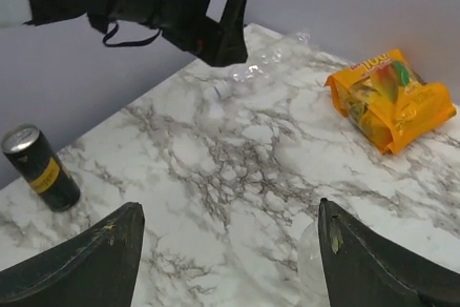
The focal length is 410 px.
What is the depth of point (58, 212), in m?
0.653
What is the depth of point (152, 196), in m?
0.648
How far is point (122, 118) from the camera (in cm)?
78.8
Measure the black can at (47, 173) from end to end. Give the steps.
True span ≈ 14.9 cm
Endpoints: (11, 129), (73, 205)
Apparent span = sqrt((73 - 11)^2 + (205 - 129)^2) = 98 px
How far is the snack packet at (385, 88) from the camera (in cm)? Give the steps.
True span ≈ 15.0 cm
Endpoints: (367, 61), (416, 137)
Apparent span = sqrt((416 - 367)^2 + (137 - 61)^2) = 90 px
Distance from the camera = focal length * true span / apparent span = 410 * 15.0 / 90 = 68.3 cm
